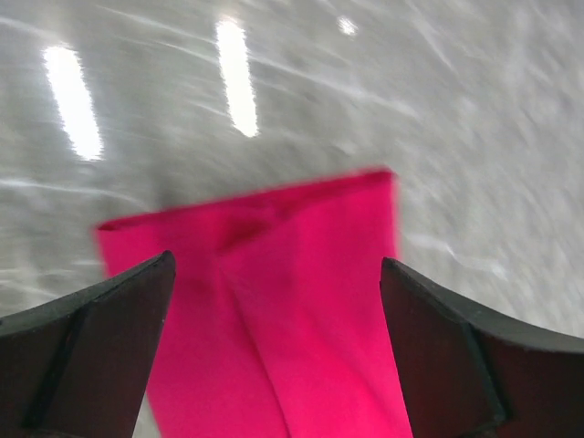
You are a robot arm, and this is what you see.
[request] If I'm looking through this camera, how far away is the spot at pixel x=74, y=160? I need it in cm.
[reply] Roughly 19.7 cm from the viewpoint.
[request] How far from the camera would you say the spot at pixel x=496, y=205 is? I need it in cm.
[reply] I'd say 29.4 cm.
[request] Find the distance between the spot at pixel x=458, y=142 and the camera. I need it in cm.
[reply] The camera is 26.5 cm from the spot at pixel x=458, y=142.
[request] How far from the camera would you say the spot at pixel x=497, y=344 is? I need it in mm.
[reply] 65 mm from the camera.
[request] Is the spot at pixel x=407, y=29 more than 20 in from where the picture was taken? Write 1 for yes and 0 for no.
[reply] 0
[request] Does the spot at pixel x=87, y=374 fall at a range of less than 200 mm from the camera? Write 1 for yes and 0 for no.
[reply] 1
